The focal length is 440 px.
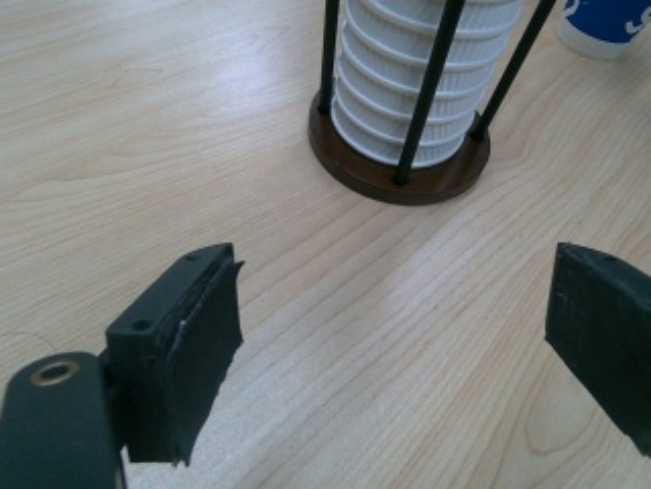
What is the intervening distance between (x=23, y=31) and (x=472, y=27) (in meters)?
0.273

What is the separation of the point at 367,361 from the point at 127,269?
0.111 metres

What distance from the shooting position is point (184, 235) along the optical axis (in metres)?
0.210

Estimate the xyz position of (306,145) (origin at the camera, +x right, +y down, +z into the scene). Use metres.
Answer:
(-0.011, -0.056, 0.252)

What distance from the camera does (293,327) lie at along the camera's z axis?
19.0cm

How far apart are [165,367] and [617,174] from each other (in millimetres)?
298

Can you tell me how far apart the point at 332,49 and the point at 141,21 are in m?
0.160

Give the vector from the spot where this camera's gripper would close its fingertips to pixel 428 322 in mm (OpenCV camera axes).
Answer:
(31, 28, 84)

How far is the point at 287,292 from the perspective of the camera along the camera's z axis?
0.199 meters

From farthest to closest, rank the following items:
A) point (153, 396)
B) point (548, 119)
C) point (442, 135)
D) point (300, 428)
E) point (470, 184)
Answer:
point (548, 119)
point (470, 184)
point (442, 135)
point (300, 428)
point (153, 396)

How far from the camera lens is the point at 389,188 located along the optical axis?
8.94 inches

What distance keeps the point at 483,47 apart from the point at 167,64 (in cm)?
19.3

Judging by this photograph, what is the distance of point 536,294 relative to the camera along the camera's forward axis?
211mm

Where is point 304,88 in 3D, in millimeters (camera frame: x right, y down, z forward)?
(-13, -99, 281)

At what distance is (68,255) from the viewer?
0.198m

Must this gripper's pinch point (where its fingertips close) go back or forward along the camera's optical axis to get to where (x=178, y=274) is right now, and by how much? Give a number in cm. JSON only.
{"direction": "back", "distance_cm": 2.9}

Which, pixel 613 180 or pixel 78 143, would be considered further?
pixel 613 180

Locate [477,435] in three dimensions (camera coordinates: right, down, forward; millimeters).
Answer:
(60, 75, 171)

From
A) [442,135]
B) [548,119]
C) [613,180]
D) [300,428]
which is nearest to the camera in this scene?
[300,428]

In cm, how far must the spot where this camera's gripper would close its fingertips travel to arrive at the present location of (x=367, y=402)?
8.3

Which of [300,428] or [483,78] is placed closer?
[300,428]

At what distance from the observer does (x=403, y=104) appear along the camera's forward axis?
0.670 ft

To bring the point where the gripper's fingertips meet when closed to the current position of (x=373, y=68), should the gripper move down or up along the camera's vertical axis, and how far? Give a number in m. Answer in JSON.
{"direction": "up", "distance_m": 0.087}

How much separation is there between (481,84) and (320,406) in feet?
0.531

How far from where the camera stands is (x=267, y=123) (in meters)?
0.259

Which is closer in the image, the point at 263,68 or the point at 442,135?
the point at 442,135

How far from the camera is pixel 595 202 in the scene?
0.253 m
